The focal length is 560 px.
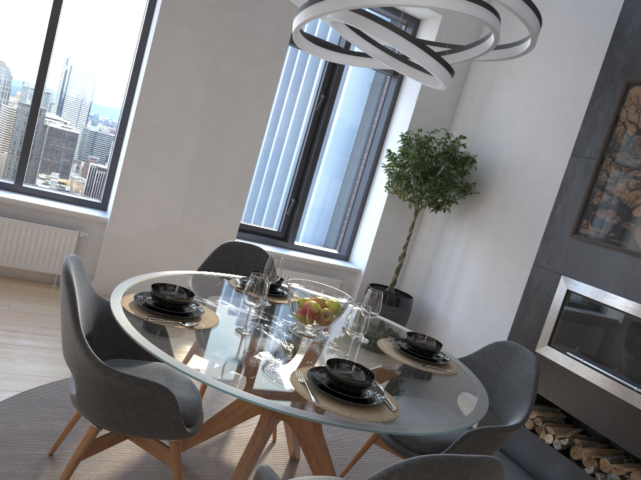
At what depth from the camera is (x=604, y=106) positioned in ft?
11.2

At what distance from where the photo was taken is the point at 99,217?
421 cm

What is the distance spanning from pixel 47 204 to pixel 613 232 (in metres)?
3.80

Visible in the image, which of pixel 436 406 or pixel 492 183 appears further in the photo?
pixel 492 183

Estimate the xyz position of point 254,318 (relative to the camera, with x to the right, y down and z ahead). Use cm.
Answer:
(-27, 32, 223)

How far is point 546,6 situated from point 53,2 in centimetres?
376

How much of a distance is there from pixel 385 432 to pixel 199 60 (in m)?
3.41

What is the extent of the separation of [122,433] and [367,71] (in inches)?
166

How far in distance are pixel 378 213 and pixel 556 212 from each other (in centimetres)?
190

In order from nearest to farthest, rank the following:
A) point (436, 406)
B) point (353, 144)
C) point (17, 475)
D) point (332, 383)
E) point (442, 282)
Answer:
point (332, 383)
point (436, 406)
point (17, 475)
point (442, 282)
point (353, 144)

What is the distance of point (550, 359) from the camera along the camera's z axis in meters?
3.39

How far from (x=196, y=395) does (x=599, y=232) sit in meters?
2.47

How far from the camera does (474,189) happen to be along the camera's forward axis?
15.6 ft

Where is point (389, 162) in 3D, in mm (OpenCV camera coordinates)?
(643, -726, 5212)

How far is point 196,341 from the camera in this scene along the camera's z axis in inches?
71.3

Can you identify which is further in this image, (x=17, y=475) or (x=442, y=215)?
(x=442, y=215)

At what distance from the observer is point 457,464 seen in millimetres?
1250

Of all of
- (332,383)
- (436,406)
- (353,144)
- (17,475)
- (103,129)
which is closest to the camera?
(332,383)

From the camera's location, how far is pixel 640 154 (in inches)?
123

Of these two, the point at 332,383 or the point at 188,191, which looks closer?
the point at 332,383

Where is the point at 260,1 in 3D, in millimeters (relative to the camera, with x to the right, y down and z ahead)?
(-463, -1829, 4252)

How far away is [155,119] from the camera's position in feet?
13.6

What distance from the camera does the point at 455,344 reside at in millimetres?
4604
